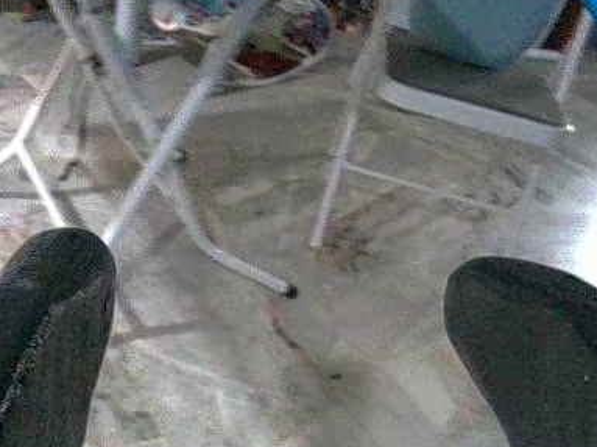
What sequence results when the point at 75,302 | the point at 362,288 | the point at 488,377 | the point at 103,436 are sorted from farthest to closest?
the point at 362,288 → the point at 103,436 → the point at 488,377 → the point at 75,302

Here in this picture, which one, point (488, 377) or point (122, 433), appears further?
point (122, 433)

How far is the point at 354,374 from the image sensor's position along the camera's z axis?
110.3cm

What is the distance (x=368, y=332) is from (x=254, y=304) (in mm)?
218

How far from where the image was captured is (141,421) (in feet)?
3.038

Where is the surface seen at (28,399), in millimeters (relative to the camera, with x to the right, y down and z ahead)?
(-28, 18, 63)

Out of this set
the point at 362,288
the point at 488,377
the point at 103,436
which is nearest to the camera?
the point at 488,377

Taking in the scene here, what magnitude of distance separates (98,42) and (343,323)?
26.26 inches

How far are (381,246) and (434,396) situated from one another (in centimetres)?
38.5

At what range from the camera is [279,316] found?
116.2 centimetres

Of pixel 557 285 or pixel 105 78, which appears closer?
pixel 557 285

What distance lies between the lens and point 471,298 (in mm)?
99

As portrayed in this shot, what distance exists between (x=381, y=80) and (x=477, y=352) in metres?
1.120

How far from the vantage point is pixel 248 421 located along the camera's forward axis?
97.3cm

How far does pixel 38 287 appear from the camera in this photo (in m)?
0.074

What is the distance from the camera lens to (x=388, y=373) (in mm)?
1125

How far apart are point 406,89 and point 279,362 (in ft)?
1.729

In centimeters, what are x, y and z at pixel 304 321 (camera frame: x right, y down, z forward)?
(1.0, 18.0, 116.8)

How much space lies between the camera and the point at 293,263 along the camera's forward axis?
128.3 cm

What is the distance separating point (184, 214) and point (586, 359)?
3.185ft

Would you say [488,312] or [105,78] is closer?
[488,312]

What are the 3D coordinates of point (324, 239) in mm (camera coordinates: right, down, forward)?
(55, 34, 1375)

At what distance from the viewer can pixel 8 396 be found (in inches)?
2.33
